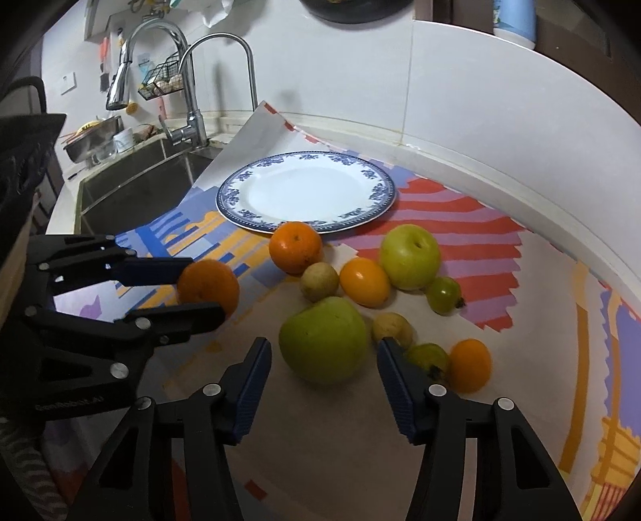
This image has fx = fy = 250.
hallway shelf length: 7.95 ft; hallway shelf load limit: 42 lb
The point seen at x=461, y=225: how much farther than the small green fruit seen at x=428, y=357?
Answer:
Around 12.9 centimetres
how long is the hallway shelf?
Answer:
the hallway shelf is 7.95 ft long.
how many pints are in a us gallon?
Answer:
8 pints
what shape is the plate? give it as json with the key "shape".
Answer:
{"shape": "oval"}
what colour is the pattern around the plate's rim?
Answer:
the pattern on the rim is blue.
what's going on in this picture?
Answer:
black robot grippers reach towards a bunch of fruit and a plate on a colourful printed covering, with a kitchen sink behind.
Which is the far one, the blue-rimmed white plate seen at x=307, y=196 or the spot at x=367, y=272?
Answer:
The blue-rimmed white plate seen at x=307, y=196
